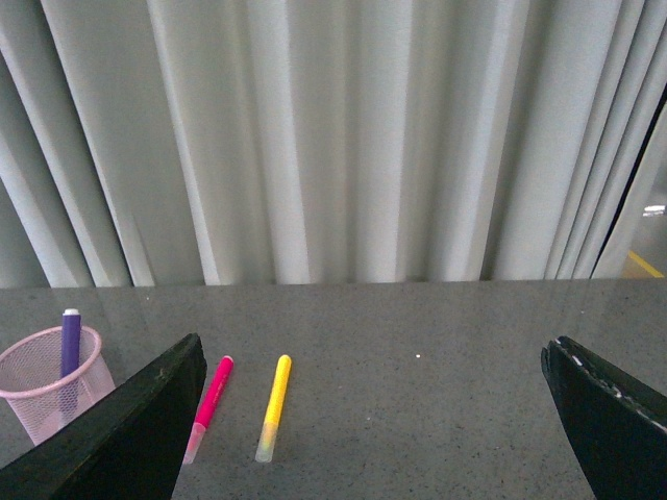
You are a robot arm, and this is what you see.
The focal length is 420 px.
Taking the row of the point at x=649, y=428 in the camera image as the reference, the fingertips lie above it.
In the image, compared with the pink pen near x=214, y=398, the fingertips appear higher.
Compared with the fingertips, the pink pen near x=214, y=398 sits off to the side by 13.9 cm left.
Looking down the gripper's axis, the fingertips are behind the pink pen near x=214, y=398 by 23.4 cm.
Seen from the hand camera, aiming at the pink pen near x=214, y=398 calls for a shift down.
